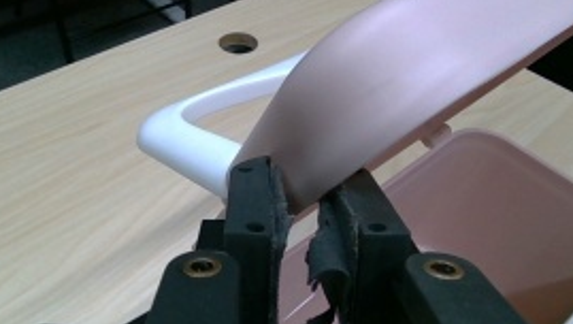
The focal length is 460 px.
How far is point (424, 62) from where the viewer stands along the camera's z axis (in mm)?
90

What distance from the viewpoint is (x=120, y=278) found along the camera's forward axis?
344mm

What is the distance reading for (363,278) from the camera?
0.077 meters

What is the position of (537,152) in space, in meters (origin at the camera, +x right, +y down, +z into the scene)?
(0.254, -0.009, 0.484)

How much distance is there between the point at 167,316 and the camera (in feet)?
0.194

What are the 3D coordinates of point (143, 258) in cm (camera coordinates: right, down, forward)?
(-11.3, 7.7, 35.7)

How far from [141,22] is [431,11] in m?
1.844

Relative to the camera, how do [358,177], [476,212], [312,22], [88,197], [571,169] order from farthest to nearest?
[312,22], [571,169], [88,197], [476,212], [358,177]

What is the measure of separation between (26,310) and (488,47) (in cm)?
34.5

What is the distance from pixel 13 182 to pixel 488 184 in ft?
1.269

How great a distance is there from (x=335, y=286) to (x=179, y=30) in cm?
56.4

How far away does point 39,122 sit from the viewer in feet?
1.483

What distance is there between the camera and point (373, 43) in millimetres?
89

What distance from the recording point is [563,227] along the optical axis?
293mm

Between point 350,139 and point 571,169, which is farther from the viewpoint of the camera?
point 571,169

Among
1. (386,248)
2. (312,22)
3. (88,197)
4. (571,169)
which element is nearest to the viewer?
(386,248)

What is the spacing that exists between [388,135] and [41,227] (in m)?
0.360

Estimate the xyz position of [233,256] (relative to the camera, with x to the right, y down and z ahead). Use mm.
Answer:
(-9, 16, 77)

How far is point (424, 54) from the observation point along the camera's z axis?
0.297ft

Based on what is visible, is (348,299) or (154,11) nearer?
(348,299)

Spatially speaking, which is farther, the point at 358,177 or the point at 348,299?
the point at 358,177

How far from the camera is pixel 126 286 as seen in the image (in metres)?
0.340

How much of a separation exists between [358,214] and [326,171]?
17mm
